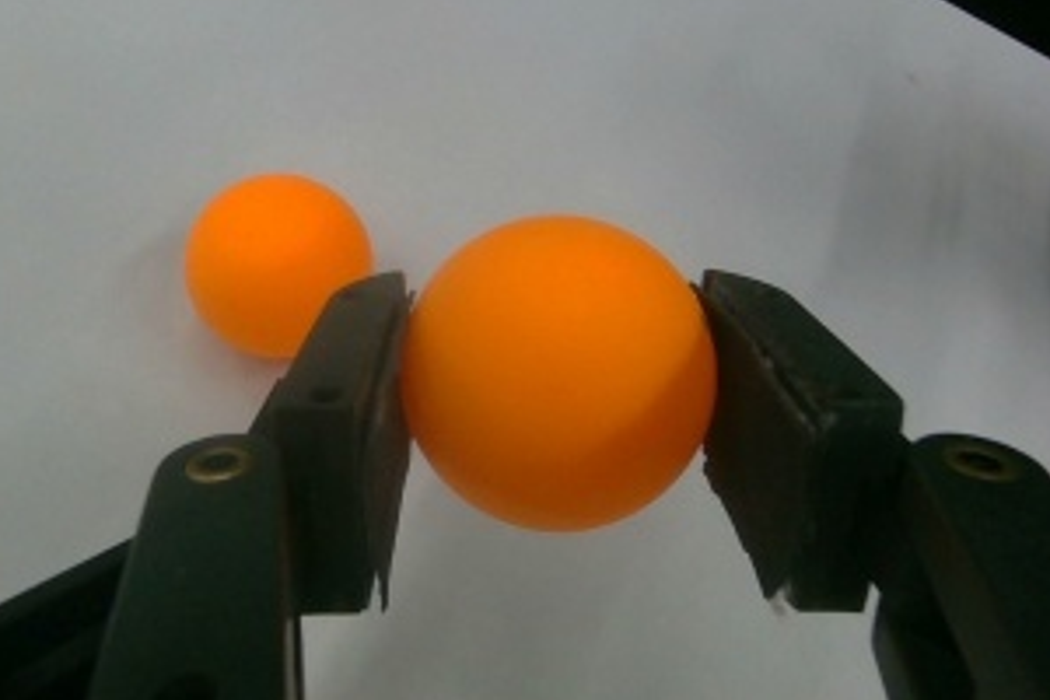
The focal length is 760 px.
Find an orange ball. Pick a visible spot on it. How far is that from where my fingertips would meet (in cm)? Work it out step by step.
Where the fingertips would meet: at (549, 330), depth ≈ 11.2 cm
Orange ball: at (558, 358), depth ≈ 7.4 cm
Forward = object depth - fingertip depth = 7.4 - 11.2 = -3.8 cm
Right of the fingertips ≈ -0.3 cm
Down from the fingertips ≈ 0.0 cm
Distance = √(forward² + right² + down²) = √((-3.8)² + (-0.3)² + 0.0²) = 3.8 cm
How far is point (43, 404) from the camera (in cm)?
15.5
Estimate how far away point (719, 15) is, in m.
0.31
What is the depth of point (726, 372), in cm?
8.0
